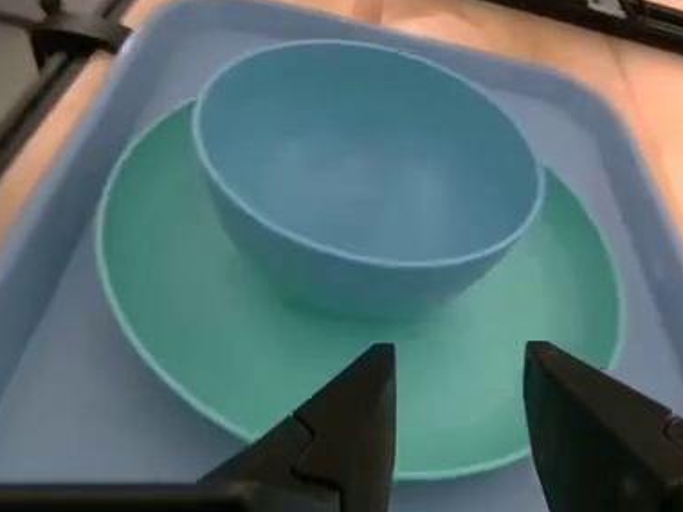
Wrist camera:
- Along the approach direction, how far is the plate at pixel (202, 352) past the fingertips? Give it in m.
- About 0.11 m, forward only.
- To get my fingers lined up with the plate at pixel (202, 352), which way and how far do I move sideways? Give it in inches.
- 4 in left to line up with the plate at pixel (202, 352).
